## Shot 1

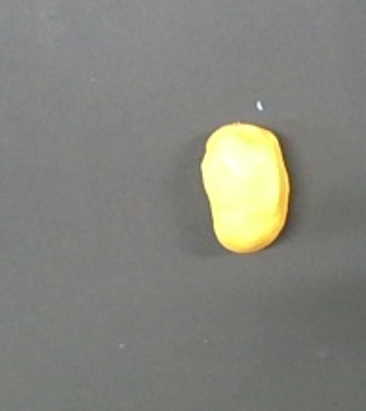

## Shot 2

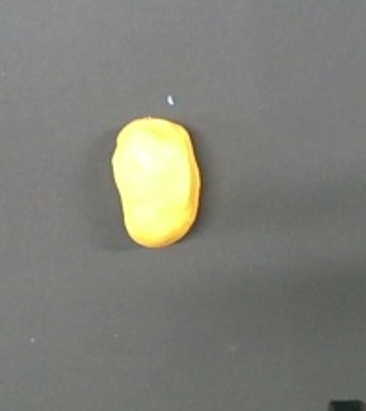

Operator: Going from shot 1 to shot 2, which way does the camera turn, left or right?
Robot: right
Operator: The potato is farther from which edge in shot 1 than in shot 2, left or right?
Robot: left
